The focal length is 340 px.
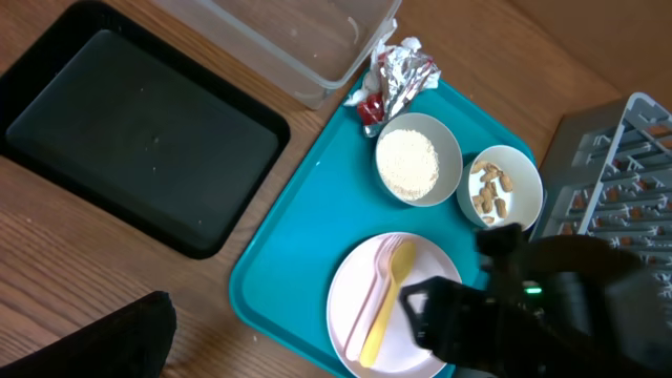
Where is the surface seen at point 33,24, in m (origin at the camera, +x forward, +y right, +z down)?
(0.379, -0.340, -0.185)

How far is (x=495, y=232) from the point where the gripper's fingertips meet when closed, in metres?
0.259

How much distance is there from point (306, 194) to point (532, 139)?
14.95 inches

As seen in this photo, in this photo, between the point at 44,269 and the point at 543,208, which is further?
the point at 543,208

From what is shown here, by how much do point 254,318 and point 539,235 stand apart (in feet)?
1.257

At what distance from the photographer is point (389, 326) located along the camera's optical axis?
42.5 centimetres

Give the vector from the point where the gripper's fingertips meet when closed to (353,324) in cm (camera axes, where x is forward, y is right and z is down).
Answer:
(31.9, 2.1, 13.1)

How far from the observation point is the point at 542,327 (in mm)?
77

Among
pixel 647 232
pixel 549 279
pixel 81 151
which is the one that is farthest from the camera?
pixel 647 232

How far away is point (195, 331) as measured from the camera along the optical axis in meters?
0.377

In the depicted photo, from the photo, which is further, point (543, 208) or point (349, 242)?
point (543, 208)

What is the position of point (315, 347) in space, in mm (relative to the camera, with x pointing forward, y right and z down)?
(406, -26, 187)

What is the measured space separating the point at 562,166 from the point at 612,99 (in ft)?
0.757

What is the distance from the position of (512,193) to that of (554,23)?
1.027ft

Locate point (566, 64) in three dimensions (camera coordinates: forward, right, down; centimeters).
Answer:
(58.7, 39.9, -21.8)

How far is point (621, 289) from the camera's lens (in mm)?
175

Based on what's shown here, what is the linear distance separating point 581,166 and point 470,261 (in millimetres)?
202

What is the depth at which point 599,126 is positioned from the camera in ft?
1.591

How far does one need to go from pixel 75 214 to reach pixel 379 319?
365mm

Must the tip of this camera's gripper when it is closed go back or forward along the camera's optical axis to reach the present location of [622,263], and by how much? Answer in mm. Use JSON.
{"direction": "forward", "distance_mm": 90}

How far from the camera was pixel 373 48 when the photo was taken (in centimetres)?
38.1

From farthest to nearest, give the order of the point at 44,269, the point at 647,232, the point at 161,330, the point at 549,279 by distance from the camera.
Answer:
the point at 647,232 > the point at 44,269 > the point at 549,279 > the point at 161,330

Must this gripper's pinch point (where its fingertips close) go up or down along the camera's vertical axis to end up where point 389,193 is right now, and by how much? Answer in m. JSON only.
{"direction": "up", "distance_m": 0.029}

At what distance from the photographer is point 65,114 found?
0.375m

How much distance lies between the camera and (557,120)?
562 mm

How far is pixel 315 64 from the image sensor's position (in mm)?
462

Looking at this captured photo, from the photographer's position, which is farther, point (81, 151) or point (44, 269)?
point (81, 151)
